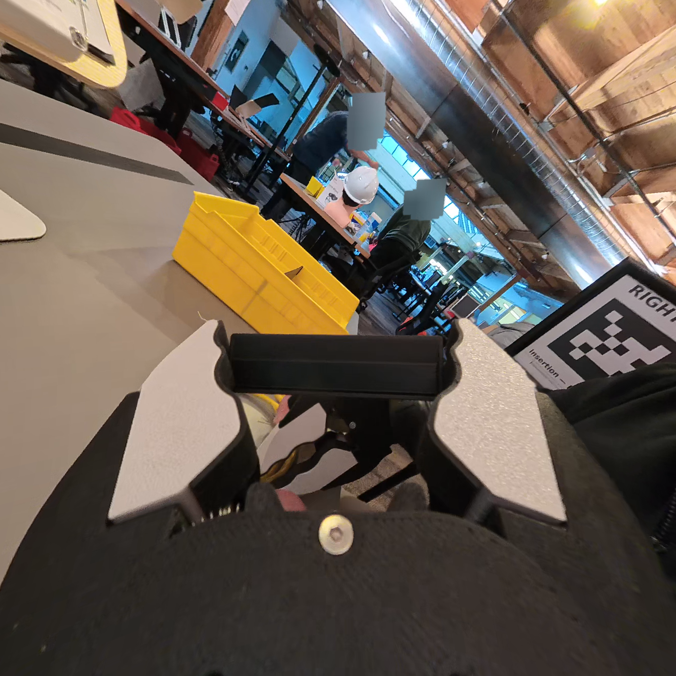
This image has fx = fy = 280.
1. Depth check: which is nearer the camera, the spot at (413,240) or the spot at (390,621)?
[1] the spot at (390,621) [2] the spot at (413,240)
[1] the spot at (390,621)
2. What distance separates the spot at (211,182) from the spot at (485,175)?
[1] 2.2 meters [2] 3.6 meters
[2] 3.6 meters
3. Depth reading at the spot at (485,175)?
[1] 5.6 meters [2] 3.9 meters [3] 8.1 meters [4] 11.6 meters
[2] 3.9 meters
